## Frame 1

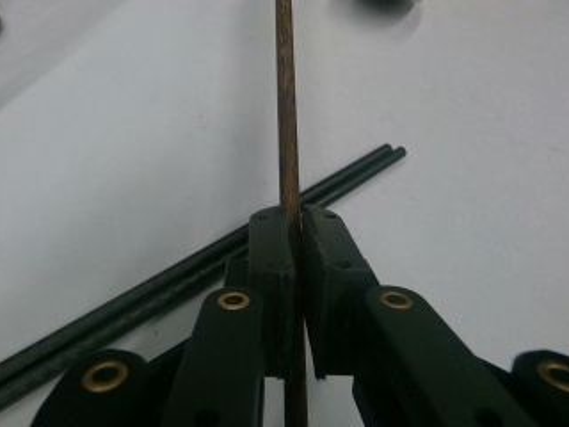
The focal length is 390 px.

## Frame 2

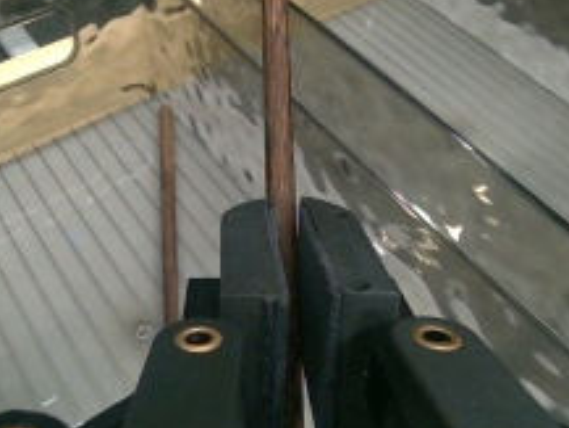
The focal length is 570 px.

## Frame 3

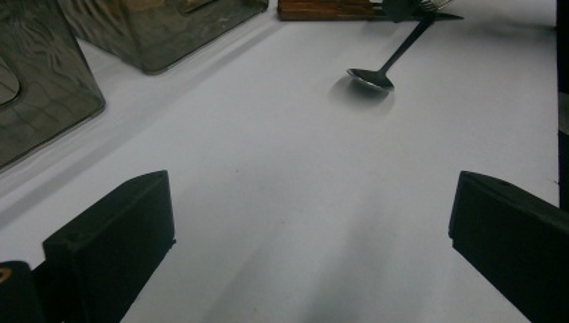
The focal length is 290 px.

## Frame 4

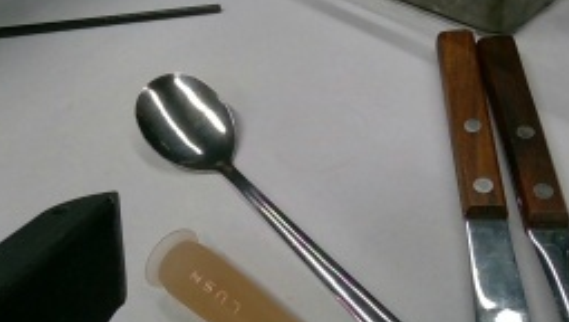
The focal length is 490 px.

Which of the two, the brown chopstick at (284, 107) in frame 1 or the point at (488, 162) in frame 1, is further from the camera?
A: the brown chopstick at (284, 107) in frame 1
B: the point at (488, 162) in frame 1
B
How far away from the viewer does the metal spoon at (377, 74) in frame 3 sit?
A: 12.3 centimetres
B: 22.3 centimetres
B
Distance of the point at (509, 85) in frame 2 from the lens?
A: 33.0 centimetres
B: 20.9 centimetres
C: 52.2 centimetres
A
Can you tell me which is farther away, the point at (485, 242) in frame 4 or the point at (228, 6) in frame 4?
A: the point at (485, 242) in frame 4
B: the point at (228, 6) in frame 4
B
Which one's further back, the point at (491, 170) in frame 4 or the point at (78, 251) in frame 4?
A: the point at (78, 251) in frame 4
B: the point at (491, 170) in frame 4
B
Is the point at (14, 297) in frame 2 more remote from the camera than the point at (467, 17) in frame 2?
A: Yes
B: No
B
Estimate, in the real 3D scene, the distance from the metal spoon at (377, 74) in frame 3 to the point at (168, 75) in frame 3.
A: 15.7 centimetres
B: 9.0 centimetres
A
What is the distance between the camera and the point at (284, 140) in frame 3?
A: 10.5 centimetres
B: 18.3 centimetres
B
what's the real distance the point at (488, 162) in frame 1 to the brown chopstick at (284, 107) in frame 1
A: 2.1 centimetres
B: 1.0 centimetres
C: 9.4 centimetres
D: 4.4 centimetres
C
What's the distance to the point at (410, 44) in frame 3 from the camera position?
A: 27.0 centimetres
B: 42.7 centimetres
A
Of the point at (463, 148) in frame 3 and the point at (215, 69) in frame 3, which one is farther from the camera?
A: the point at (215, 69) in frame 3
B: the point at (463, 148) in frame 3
A
